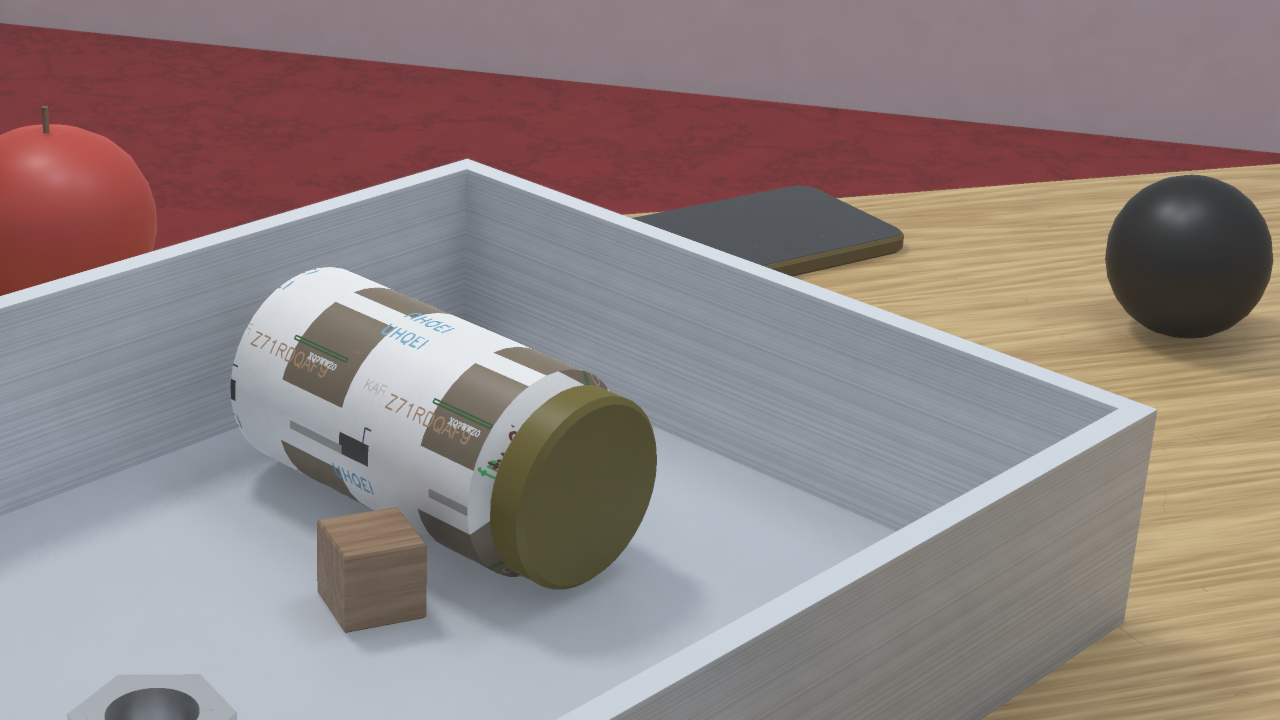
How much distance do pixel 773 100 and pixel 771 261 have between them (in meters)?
3.42

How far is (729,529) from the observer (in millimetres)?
761

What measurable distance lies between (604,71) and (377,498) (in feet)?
12.19

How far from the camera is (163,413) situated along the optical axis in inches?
30.85

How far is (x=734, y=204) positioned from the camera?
40.72 inches

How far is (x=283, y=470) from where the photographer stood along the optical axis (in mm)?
784

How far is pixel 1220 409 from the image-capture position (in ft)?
2.88

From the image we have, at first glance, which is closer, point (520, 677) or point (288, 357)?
point (520, 677)

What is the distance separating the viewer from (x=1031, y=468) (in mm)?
652

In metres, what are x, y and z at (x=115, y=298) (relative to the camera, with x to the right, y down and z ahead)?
(-0.173, -0.020, 0.752)

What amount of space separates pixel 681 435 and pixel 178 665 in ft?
0.74

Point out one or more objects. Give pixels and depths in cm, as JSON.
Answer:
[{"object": "jar", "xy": [445, 427], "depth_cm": 69.8}, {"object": "cube", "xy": [371, 569], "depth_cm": 68.3}]

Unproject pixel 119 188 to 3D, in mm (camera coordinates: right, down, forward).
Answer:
(-199, -65, 870)

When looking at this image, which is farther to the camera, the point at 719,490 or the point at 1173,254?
the point at 1173,254

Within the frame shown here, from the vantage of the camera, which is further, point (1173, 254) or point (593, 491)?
point (1173, 254)

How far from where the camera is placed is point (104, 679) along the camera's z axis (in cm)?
65.8

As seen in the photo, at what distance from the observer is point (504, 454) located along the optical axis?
68.7 centimetres

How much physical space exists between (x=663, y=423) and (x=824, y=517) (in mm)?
82
